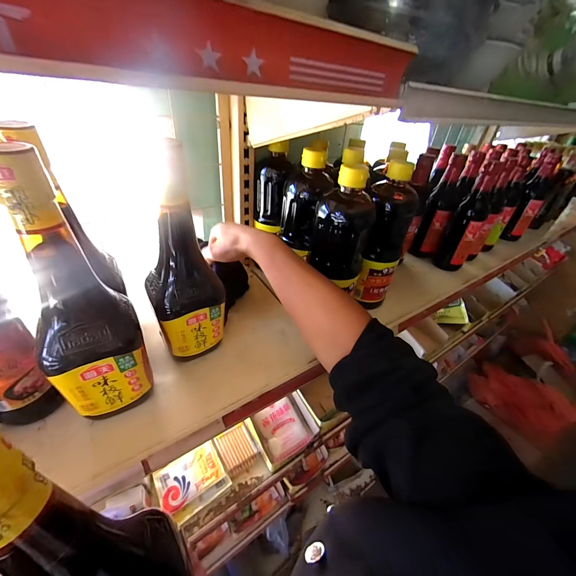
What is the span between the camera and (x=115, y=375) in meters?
0.267

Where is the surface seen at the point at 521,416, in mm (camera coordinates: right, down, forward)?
(1009, 553, 1156)

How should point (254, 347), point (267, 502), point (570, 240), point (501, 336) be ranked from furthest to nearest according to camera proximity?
point (501, 336) > point (570, 240) > point (267, 502) > point (254, 347)

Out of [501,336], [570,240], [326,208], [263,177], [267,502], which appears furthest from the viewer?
[501,336]

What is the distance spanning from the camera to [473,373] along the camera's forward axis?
1.300 m

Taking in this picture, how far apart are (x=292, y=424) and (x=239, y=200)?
505 millimetres

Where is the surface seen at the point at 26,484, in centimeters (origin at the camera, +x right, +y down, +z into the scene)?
(-12.8, 9.6, 13.1)

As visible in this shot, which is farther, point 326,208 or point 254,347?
point 254,347

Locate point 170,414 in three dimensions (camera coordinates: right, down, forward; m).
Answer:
(-0.139, 0.150, 0.317)

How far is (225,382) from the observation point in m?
0.366

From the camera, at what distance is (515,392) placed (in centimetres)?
120.5

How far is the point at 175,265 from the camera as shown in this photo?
29.6 centimetres

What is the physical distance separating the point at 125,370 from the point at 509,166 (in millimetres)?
810

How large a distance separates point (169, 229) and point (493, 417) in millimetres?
1544

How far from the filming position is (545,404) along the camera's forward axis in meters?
1.133

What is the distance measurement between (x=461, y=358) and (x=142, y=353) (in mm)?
1392

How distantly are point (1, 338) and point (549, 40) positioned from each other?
1.039 metres

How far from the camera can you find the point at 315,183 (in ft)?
1.362

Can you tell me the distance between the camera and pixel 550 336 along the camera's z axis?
1427 millimetres

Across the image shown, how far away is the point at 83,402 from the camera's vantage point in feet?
0.877

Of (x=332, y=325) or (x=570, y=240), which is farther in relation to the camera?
(x=570, y=240)

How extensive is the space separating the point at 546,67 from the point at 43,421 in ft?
3.443

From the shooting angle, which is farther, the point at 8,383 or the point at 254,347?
the point at 254,347
